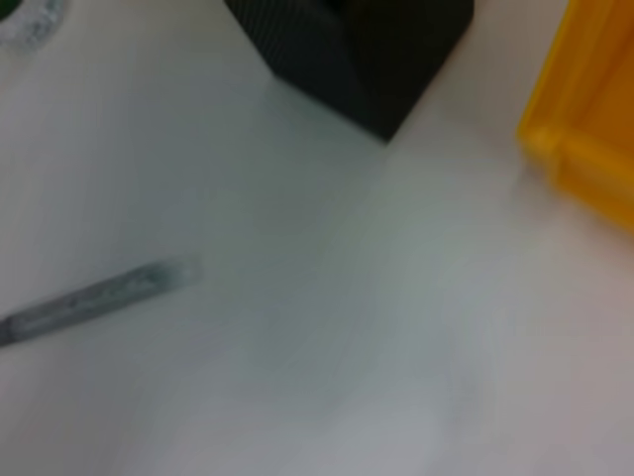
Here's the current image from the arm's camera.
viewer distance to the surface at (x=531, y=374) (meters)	0.254
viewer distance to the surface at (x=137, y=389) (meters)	0.292
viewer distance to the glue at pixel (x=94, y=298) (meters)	0.295
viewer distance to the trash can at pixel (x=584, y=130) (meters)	0.259
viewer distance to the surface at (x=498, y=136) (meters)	0.277
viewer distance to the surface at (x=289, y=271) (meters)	0.287
